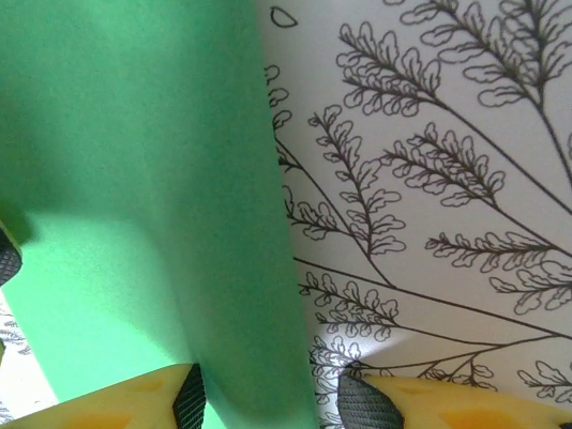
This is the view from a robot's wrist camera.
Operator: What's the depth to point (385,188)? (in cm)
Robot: 6.6 cm
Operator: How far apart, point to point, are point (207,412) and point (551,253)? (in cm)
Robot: 8.2 cm
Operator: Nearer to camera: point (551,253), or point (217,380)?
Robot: point (551,253)
